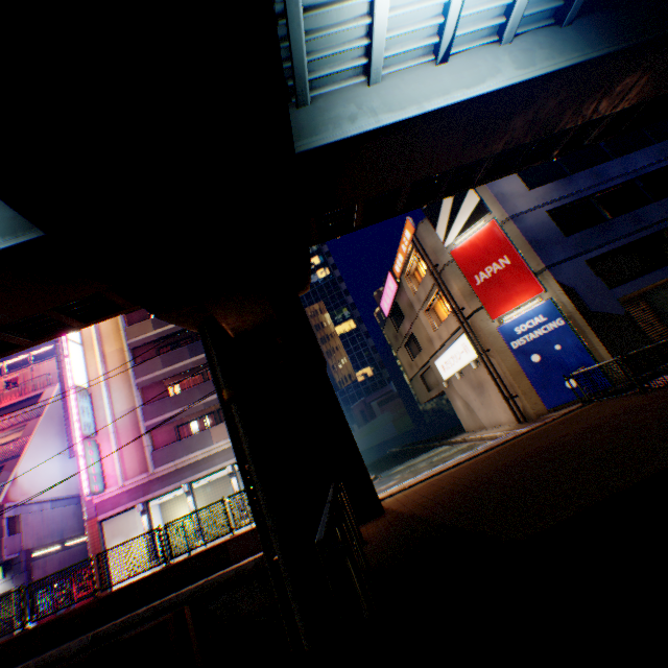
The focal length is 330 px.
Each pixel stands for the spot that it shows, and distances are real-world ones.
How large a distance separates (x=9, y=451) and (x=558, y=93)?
35624 mm

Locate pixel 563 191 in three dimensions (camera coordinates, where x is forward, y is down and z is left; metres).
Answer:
(16.52, -7.04, -11.33)

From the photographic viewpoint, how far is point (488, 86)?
766cm

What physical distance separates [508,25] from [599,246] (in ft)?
38.3

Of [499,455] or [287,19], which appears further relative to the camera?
[499,455]

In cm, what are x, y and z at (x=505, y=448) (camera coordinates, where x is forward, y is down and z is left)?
(1047, 358, -538)

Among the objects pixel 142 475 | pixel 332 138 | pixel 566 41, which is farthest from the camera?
pixel 142 475

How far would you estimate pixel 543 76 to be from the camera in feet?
25.7

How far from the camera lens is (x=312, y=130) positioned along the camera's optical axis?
286 inches

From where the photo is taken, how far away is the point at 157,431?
2348 cm

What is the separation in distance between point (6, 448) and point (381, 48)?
109 feet

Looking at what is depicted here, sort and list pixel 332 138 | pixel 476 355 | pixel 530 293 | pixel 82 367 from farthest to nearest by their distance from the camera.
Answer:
1. pixel 82 367
2. pixel 476 355
3. pixel 530 293
4. pixel 332 138

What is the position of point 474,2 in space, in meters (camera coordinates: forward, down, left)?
(7.34, -7.28, -3.08)

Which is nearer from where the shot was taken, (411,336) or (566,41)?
(566,41)

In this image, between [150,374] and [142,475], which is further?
[150,374]

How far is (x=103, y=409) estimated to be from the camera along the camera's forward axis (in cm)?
2294

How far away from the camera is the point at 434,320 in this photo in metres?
23.0

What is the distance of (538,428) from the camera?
11.4 meters

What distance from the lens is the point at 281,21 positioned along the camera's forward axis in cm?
616

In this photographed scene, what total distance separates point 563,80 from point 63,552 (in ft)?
116

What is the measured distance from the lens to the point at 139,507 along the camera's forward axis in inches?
806

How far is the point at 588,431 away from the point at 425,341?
17.0 meters

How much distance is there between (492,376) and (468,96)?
519 inches
